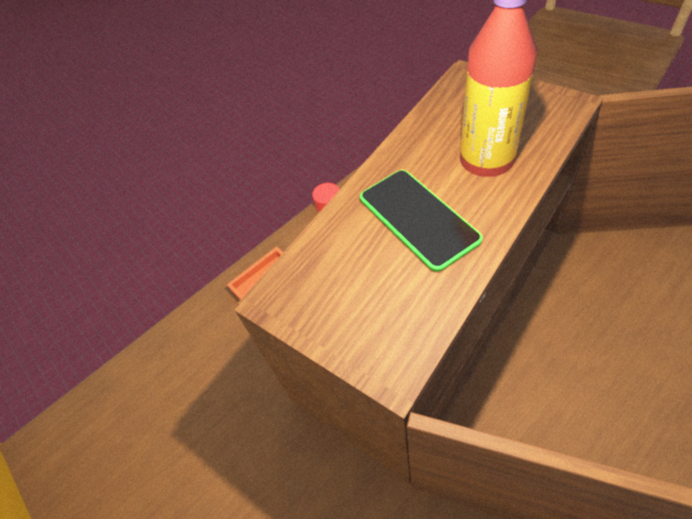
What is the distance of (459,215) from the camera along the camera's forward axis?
1.835ft

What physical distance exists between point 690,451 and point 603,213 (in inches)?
15.01

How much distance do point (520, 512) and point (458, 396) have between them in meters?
0.177

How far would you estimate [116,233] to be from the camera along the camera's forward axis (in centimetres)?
188.3

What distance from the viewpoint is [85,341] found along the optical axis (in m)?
1.608

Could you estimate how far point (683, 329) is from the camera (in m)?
0.741

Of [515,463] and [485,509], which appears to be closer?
[515,463]

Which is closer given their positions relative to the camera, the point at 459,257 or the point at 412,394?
the point at 412,394

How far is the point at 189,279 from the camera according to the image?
1703 millimetres

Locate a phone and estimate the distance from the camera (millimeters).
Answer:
[421, 220], 552 millimeters

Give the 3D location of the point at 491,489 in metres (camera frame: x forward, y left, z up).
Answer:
(0.515, -0.156, -0.245)

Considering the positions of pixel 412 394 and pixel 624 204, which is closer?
pixel 412 394

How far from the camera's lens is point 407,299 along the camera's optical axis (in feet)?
1.650

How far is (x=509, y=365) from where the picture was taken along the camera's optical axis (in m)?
0.743

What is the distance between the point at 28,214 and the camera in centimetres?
200.8

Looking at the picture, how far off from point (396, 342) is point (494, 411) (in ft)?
1.038

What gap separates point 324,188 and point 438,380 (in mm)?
503

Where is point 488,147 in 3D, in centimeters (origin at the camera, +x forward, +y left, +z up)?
(55.2, -16.3, 12.8)
